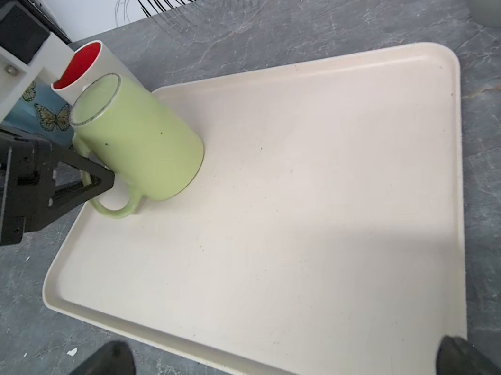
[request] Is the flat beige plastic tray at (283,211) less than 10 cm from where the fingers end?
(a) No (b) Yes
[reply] (a) No
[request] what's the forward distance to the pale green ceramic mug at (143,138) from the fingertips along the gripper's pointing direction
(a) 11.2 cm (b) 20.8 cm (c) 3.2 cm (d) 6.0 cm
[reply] (b) 20.8 cm
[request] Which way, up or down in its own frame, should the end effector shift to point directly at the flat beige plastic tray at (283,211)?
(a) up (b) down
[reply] (b) down
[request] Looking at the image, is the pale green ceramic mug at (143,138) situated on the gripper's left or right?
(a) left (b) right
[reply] (a) left
